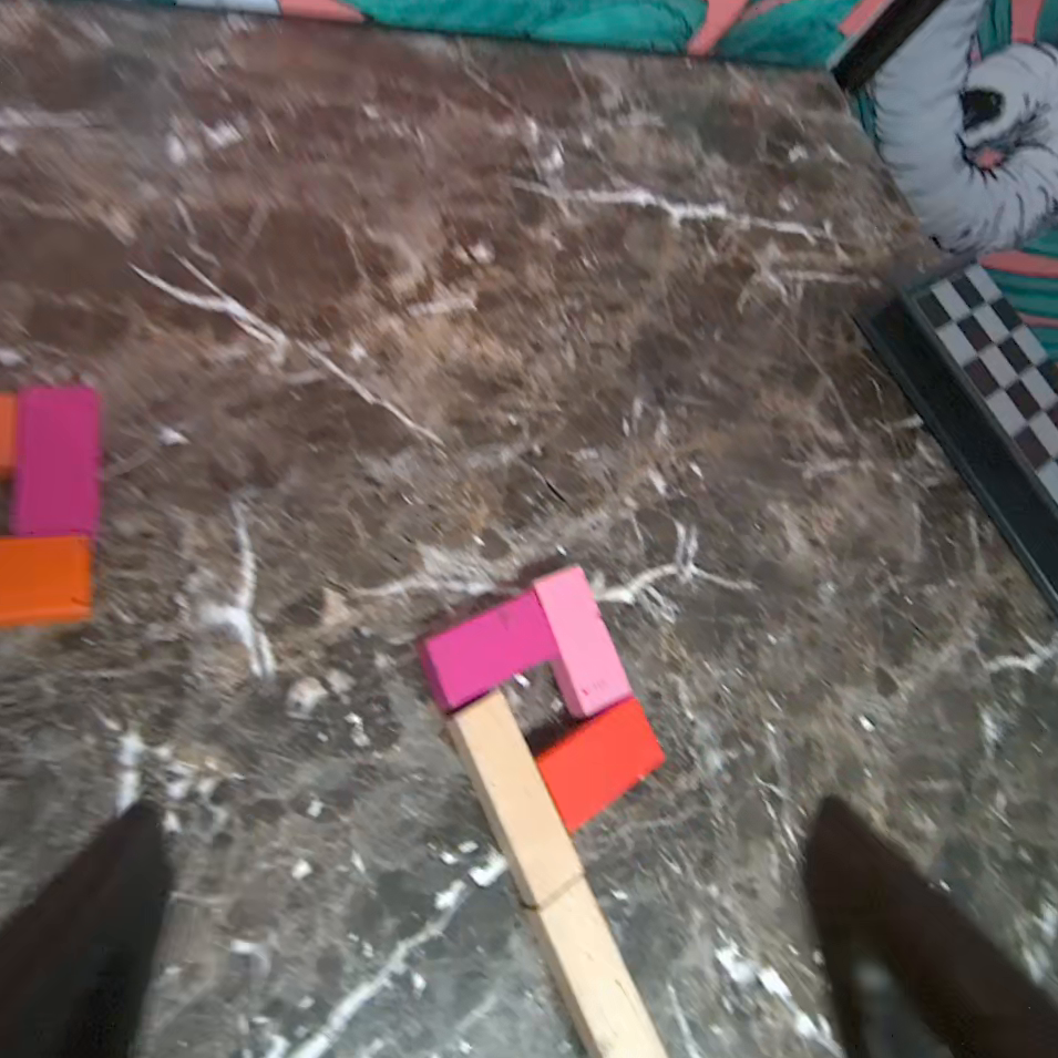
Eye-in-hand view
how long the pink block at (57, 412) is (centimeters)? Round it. around 6 centimeters
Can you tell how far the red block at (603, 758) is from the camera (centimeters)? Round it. around 33 centimeters
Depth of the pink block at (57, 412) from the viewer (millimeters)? around 307 millimeters
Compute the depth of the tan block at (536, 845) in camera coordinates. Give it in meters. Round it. around 0.31 meters
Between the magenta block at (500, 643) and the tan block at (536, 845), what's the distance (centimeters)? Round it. around 8 centimeters
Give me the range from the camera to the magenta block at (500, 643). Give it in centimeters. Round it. around 34 centimeters
